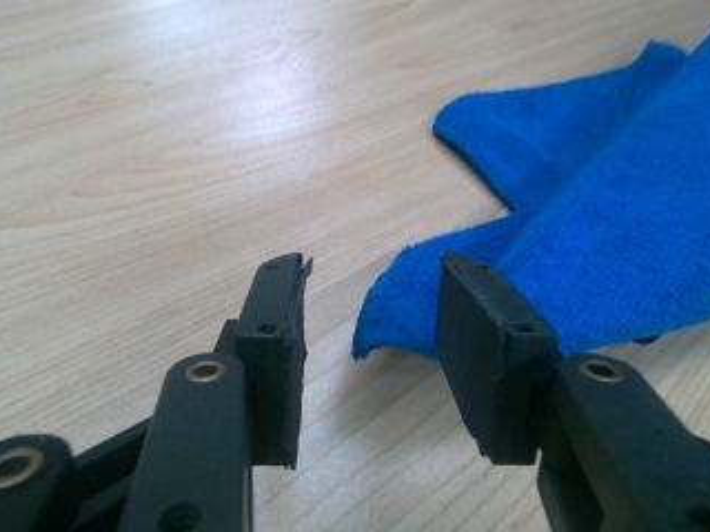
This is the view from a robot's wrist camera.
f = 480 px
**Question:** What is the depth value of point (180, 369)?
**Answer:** 6.9 centimeters

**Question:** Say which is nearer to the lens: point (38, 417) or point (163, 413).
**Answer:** point (163, 413)

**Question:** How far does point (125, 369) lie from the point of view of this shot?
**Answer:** 13.9 centimeters

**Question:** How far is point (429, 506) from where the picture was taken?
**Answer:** 13.0 centimeters

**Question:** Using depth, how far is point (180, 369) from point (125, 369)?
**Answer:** 8.3 centimeters

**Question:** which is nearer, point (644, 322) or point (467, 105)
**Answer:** point (644, 322)

